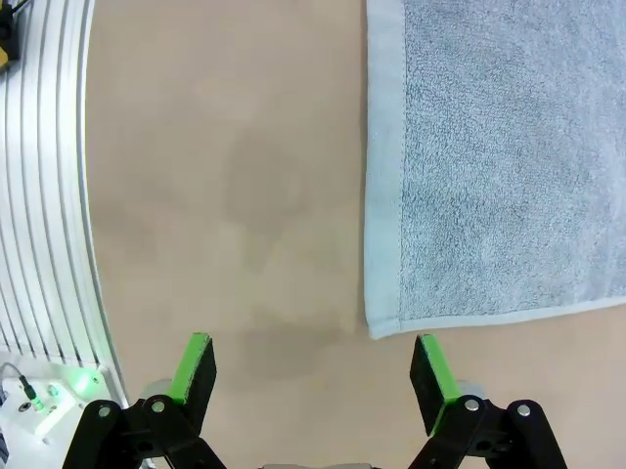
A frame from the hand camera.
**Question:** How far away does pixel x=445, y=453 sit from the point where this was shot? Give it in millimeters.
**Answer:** about 83 millimeters

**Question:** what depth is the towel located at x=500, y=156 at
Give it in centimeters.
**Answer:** about 16.3 centimeters

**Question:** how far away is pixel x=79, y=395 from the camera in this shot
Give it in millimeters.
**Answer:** about 354 millimeters

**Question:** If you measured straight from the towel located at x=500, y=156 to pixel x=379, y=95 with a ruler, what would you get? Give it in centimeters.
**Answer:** about 7.1 centimeters

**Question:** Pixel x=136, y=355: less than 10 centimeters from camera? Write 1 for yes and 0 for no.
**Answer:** 0

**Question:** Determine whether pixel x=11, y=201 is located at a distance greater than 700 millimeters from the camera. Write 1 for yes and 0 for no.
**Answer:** 0

